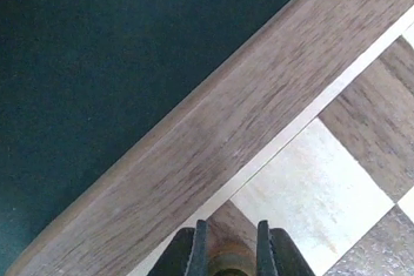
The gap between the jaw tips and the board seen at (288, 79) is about 1.7in.
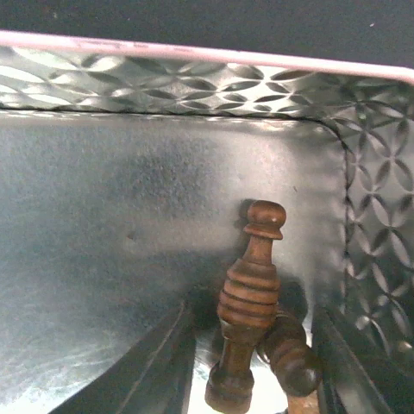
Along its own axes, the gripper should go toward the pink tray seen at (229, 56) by 0.2in to the left and 2.7in up.
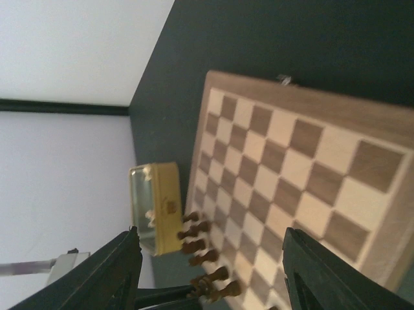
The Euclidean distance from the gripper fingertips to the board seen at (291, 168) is 6.5in.
